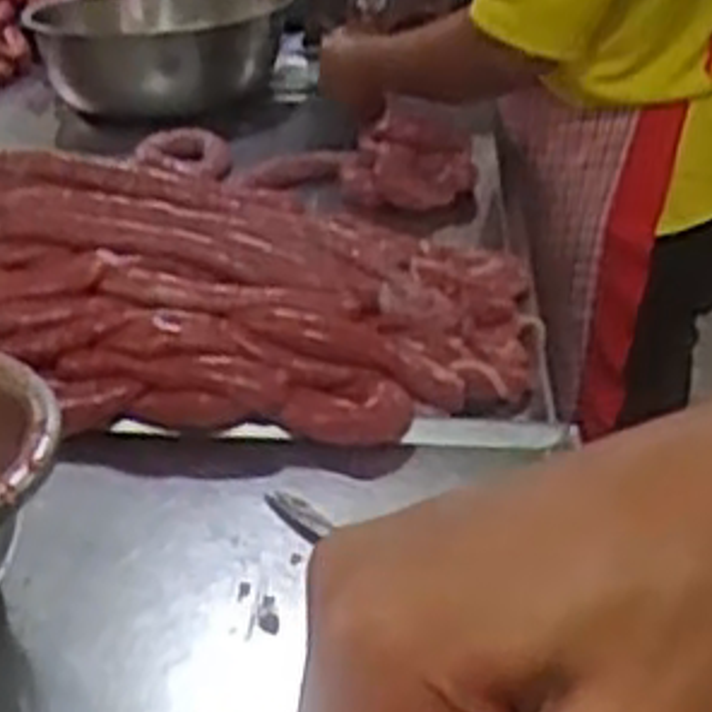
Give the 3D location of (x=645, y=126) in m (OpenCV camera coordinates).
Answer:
(0.263, -0.208, 1.427)

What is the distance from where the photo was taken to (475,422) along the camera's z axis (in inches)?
40.07

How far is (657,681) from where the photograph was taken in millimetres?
270

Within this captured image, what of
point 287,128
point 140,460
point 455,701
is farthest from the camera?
point 287,128

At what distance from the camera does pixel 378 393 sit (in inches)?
39.65

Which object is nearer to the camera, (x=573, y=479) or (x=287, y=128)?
(x=573, y=479)

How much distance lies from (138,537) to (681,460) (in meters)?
0.63

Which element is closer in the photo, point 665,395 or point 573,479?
point 573,479

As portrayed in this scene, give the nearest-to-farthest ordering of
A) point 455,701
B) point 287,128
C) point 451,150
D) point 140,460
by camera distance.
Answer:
point 455,701
point 140,460
point 451,150
point 287,128

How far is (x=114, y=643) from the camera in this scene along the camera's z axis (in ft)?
2.58

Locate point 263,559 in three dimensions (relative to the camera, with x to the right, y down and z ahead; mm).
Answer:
(-55, 123, 869)

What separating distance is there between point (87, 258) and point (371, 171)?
522 millimetres

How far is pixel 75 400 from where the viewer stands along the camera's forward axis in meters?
0.99

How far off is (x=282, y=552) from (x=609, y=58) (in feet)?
2.43

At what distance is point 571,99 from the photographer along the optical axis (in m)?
1.49

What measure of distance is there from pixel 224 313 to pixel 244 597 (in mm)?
260

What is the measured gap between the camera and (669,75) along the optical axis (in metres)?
1.49

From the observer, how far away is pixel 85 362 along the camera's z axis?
1.00 m

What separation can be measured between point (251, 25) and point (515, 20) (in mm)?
408

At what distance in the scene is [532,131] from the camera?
5.043 ft

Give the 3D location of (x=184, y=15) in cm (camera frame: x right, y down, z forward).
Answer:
(-20.9, -40.4, 178.1)

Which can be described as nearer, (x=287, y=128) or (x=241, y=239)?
(x=241, y=239)

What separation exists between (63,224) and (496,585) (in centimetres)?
83.3
